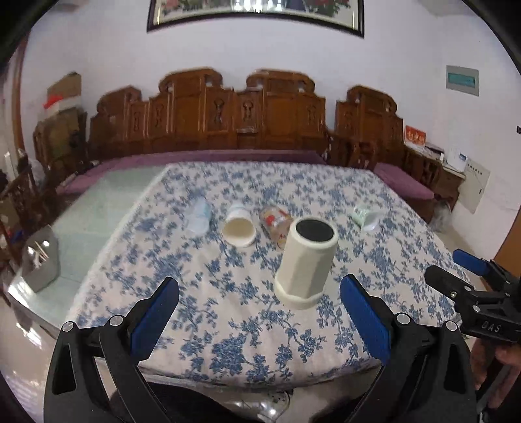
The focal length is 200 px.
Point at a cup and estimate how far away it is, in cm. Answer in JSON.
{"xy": [306, 264], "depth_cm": 25.4}
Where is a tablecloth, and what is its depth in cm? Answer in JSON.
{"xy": [247, 332], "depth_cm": 26.8}
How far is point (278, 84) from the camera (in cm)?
124.6
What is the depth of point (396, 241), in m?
0.454
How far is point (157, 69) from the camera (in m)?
1.120
